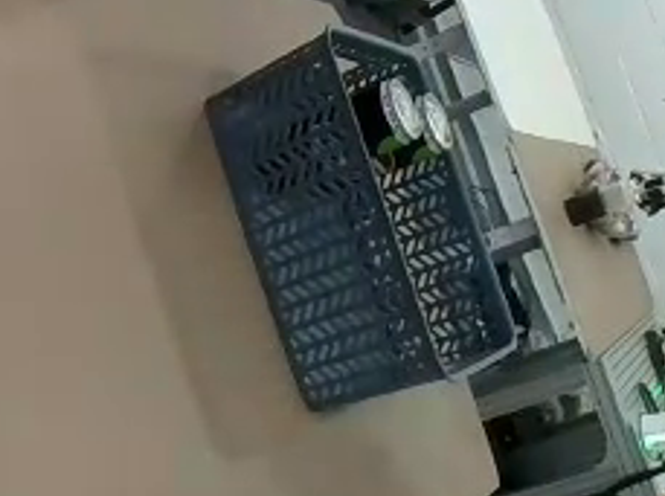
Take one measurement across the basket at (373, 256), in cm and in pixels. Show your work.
Real span: about 27.6 cm
Opposite edges: (298, 51), (417, 385)
Apparent span = sqrt((417 - 298)^2 + (385 - 51)^2) = 355 px
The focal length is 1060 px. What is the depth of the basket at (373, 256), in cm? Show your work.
Depth = focal length * real span / apparent span = 1060 * 27.6 / 355 = 82.4 cm
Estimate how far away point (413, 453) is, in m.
0.999
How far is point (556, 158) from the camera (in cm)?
278.4
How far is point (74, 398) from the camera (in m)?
0.592
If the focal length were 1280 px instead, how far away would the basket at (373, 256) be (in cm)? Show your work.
Depth = focal length * real span / apparent span = 1280 * 27.6 / 355 = 99.5 cm
